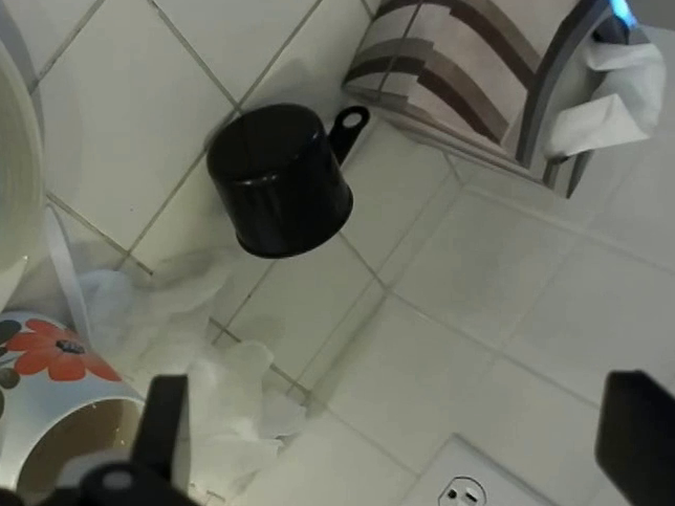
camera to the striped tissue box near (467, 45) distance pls Estimated at 47.4 cm.
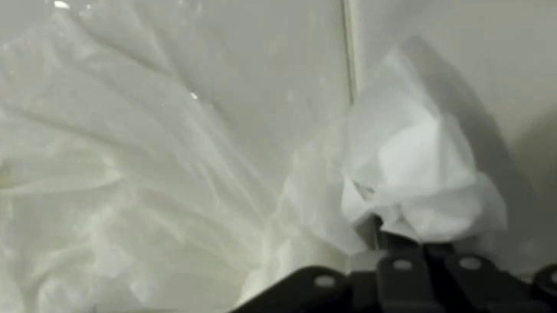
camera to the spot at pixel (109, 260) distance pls Estimated at 18.5 cm.
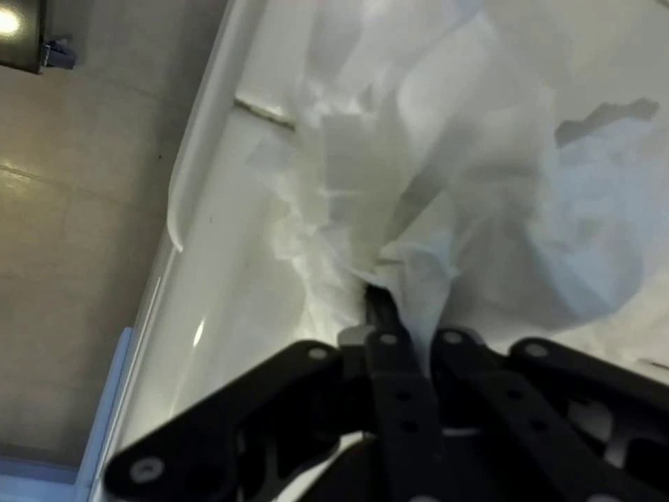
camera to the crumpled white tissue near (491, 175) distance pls Estimated at 14.7 cm.
